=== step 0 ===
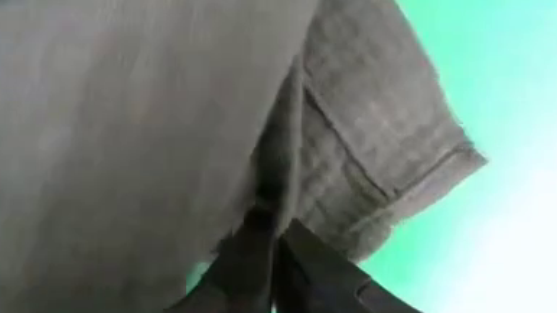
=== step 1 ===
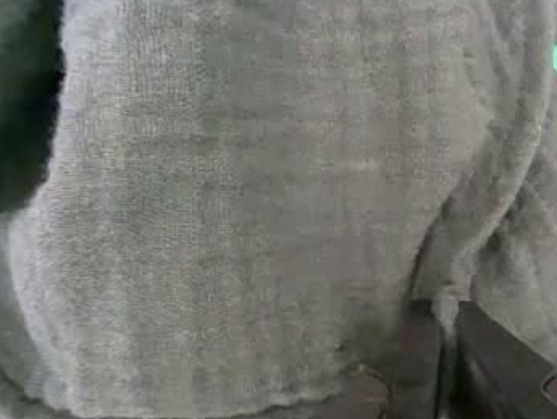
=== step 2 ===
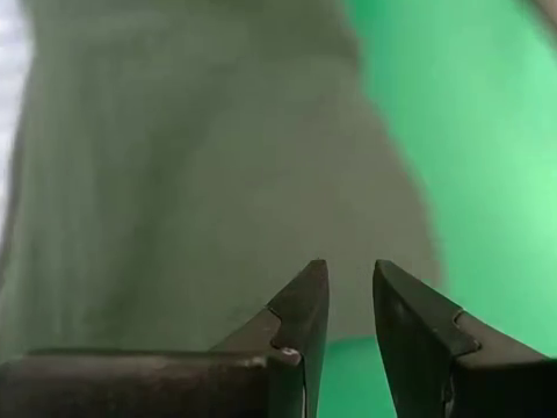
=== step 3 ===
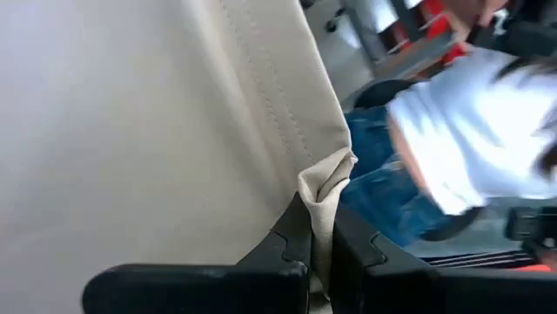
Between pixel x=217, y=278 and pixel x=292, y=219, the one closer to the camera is pixel x=217, y=278.
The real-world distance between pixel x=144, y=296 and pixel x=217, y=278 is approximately 1.0 cm.
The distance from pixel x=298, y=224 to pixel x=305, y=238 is 0.9 cm.
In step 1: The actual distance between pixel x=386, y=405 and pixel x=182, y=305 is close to 4.6 cm.
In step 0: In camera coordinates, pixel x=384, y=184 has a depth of 11.5 cm.
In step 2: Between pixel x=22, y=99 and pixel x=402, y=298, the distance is 21.4 cm.
